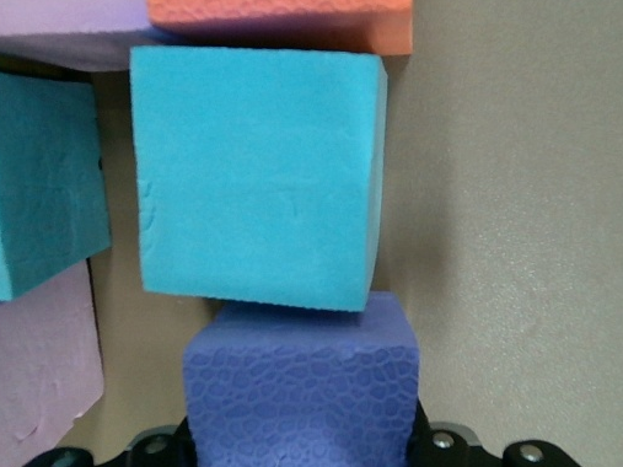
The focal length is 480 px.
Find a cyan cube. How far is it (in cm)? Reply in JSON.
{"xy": [259, 144], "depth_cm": 10.9}
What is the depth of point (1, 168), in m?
0.126
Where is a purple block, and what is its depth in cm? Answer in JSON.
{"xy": [300, 393], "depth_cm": 11.5}
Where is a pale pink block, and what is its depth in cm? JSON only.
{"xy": [25, 372], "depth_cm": 15.2}
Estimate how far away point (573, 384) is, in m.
0.175
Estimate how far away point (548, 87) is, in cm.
15.6
